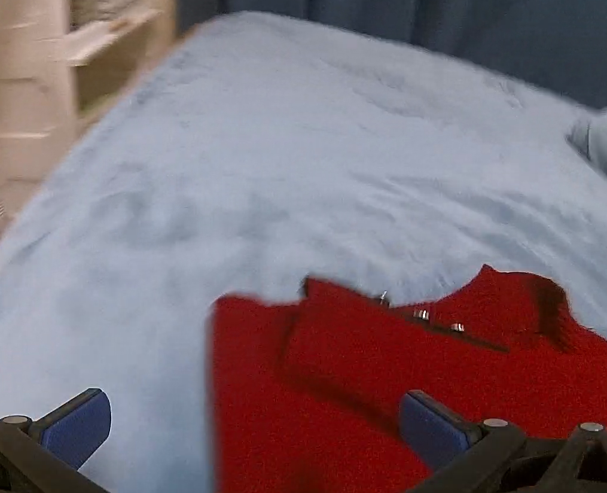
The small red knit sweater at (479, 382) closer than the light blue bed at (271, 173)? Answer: Yes.
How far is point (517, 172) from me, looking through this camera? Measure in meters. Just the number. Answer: 0.606
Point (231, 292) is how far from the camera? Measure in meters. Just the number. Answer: 0.324
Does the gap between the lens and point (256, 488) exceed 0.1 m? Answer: Yes.
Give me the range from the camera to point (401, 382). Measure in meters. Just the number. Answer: 0.255
